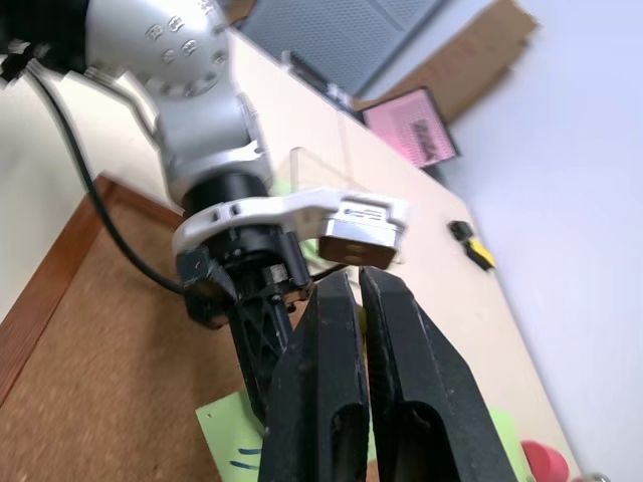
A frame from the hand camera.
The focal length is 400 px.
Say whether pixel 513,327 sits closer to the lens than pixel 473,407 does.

no

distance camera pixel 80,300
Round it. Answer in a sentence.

Its depth is about 22 centimeters.

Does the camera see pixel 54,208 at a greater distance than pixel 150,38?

yes

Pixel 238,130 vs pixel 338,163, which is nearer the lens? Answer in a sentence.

The nearer one is pixel 238,130.

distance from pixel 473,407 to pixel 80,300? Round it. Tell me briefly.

22 centimeters or so.

